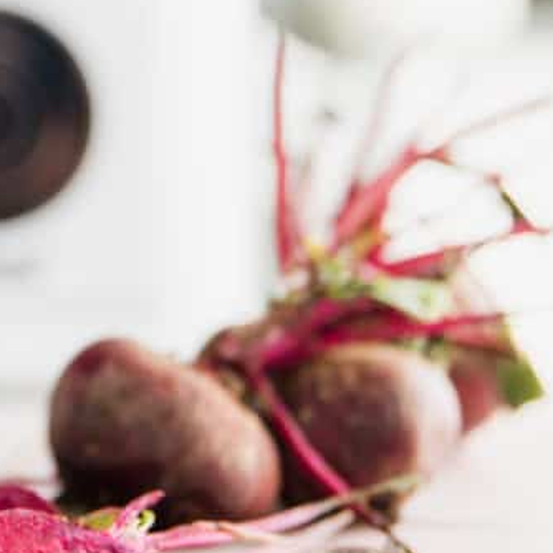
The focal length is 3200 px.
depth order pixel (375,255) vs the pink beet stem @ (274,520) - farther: pixel (375,255)
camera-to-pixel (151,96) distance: 111.4 cm
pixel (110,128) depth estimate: 111.4 cm
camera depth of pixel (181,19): 111.8 cm
